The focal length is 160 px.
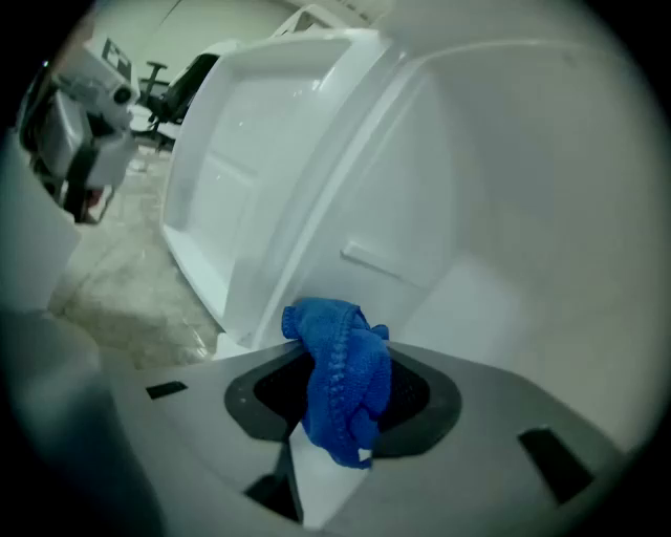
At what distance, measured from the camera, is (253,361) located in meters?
0.070

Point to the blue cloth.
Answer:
(339, 367)

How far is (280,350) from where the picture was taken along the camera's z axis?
0.277 ft

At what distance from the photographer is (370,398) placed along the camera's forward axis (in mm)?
71

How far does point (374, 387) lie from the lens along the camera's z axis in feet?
0.237
